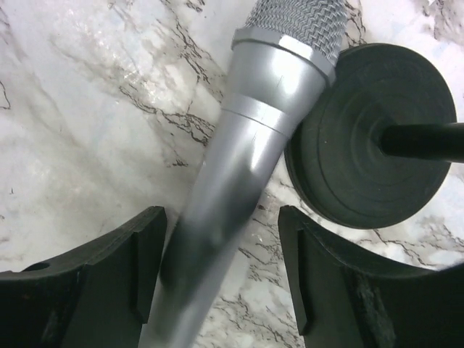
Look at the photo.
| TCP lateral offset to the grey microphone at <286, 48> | 2.7 centimeters to the right |
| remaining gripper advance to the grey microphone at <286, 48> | 2.9 centimeters |
